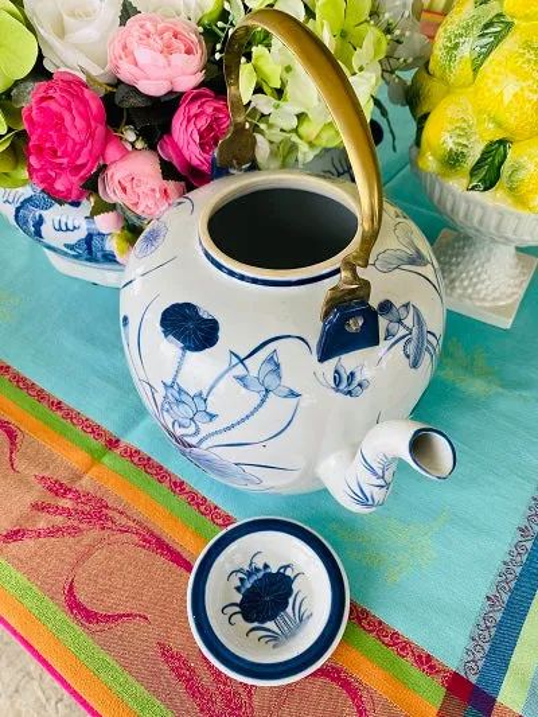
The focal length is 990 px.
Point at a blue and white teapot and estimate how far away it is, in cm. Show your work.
Pixel: (287, 312)
Edges: (254, 14), (311, 490)
Size in the image = √((311 − 254)² + (490 − 14)²) = 479 px
True size ≈ 26.4 cm
Depth = focal length × true size / size in the image = 990 × 26.4 / 479 = 54.6 cm
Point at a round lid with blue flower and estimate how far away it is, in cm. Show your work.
Pixel: (268, 601)
Edges: (260, 684), (276, 518)
Size in the image = √((276 − 260)² + (684 − 518)²) = 167 px
True size ≈ 9.9 cm
Depth = focal length × true size / size in the image = 990 × 9.9 / 167 = 58.7 cm
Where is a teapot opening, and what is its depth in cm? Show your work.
Pixel: (280, 229)
Edges: (201, 237), (358, 222)
Size in the image = √((358 − 201)² + (237 − 222)²) = 158 px
True size ≈ 9.6 cm
Depth = focal length × true size / size in the image = 990 × 9.6 / 158 = 60.2 cm
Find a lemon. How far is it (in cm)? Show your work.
Pixel: (451, 137)
Edges: (443, 175), (462, 90)
Size in the image = √((462 − 443)² + (175 − 90)²) = 87 px
True size ≈ 5.6 cm
Depth = focal length × true size / size in the image = 990 × 5.6 / 87 = 63.7 cm
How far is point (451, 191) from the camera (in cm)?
67.0
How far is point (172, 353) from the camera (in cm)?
54.7
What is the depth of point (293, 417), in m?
0.531
